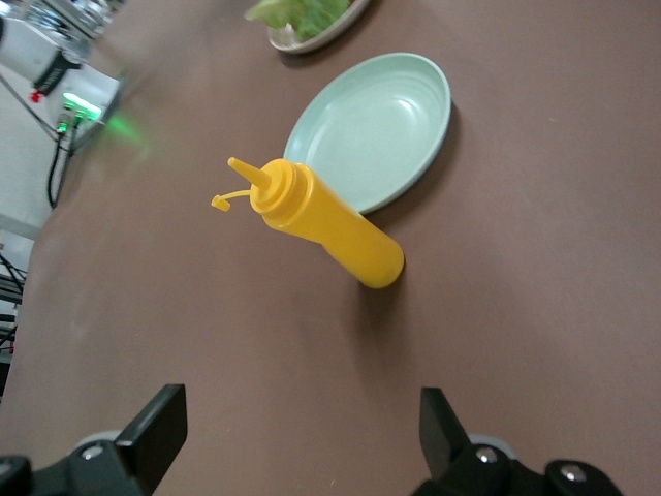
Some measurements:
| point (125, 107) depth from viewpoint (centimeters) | 95.1 |
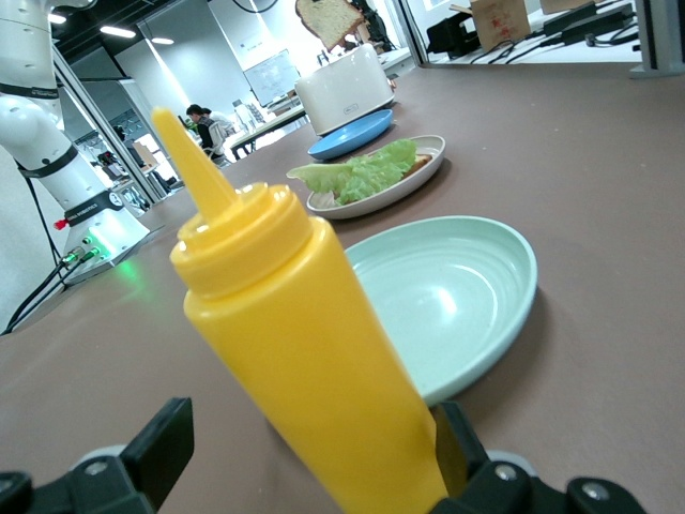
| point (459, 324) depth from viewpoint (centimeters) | 25.2 |
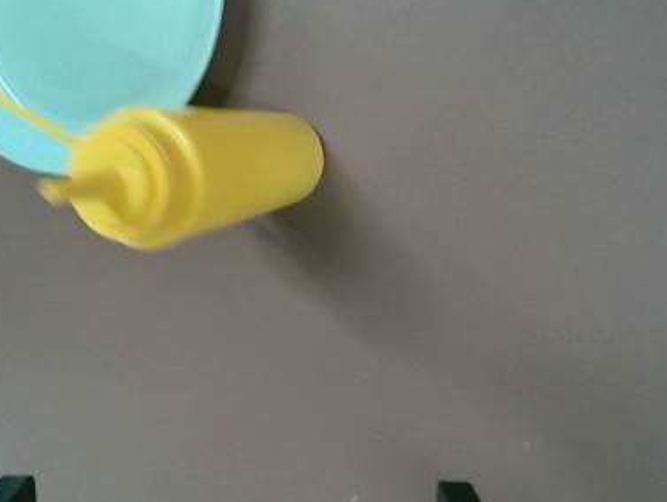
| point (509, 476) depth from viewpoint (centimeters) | 34.5 |
